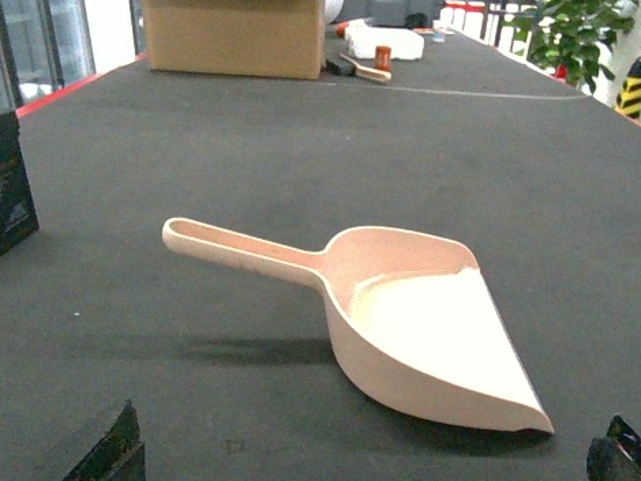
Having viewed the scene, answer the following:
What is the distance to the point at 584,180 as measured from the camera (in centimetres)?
84.2

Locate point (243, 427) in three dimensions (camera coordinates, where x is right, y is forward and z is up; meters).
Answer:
(-0.052, 0.366, -0.128)

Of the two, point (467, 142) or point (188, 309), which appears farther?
point (467, 142)

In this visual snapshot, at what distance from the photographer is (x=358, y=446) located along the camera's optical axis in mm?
349

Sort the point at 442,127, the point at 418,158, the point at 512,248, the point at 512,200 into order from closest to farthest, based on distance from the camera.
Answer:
the point at 512,248 → the point at 512,200 → the point at 418,158 → the point at 442,127

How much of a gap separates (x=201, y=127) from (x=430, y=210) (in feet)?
1.935

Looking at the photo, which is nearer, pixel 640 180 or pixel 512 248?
pixel 512 248

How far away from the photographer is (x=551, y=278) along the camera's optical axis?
0.552 meters

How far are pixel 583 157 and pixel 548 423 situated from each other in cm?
70.9

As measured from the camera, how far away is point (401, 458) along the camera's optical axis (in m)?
0.339

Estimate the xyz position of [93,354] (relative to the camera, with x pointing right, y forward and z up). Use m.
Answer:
(-0.181, 0.434, -0.092)

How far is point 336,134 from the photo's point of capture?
1.078 meters

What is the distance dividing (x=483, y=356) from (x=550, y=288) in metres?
0.153

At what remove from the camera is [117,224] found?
0.675 m

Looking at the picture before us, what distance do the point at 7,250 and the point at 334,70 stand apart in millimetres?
1300

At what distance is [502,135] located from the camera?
1.071 metres

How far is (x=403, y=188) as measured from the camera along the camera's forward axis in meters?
0.803

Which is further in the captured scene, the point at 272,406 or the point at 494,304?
the point at 494,304

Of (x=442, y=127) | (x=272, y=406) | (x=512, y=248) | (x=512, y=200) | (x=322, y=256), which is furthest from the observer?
(x=442, y=127)

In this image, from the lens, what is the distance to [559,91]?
146.1 cm

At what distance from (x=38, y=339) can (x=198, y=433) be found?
0.181 meters

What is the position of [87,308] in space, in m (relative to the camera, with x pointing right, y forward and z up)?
(-0.209, 0.494, -0.062)

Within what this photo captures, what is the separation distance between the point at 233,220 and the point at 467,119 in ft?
2.278
